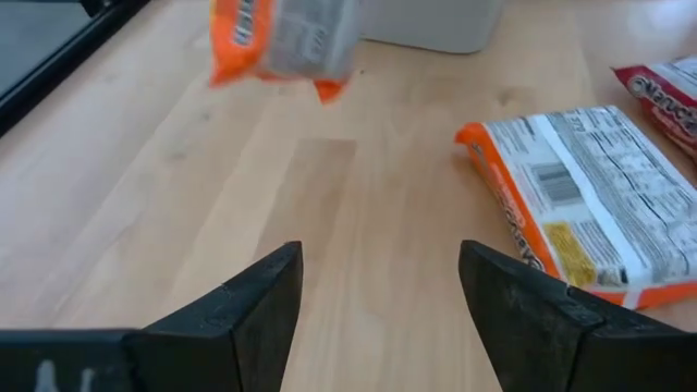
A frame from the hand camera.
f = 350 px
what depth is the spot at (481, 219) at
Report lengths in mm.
229 mm
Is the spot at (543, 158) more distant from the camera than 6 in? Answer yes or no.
Yes
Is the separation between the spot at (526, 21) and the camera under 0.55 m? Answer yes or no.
Yes
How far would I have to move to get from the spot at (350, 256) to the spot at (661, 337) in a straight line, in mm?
184 mm
